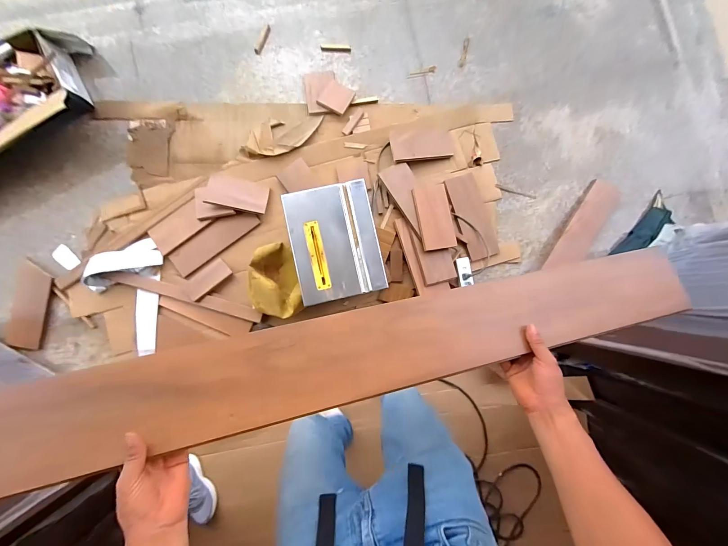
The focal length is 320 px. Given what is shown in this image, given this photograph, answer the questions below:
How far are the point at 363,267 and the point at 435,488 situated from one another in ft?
2.170

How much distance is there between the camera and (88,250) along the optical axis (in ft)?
4.189

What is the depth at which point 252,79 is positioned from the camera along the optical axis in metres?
1.310

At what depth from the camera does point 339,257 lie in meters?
1.073

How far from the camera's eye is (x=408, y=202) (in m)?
1.277

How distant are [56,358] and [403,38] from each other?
1910 mm

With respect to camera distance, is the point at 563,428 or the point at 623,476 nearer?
the point at 563,428

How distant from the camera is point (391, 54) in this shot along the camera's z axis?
135.9 cm

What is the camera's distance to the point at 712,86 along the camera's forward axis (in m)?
1.487

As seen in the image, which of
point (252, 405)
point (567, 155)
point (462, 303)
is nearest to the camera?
point (252, 405)

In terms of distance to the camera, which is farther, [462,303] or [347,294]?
[347,294]

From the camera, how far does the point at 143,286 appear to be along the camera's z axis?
1.267 meters

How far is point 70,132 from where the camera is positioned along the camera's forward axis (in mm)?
1244

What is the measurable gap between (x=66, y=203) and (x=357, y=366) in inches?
61.61

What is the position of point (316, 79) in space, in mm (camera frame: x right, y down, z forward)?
(-200, -809, 1326)

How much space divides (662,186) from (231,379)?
1.822 m

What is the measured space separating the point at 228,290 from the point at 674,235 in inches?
73.95

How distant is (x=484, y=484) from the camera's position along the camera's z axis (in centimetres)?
122.1

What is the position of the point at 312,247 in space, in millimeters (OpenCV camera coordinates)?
(-175, -87, 1071)

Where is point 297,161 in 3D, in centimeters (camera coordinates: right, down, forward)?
(-27.3, -45.6, 129.9)

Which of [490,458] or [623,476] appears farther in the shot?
[490,458]

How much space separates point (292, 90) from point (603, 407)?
1654mm

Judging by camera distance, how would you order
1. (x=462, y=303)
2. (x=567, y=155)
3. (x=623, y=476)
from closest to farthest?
(x=462, y=303) → (x=623, y=476) → (x=567, y=155)
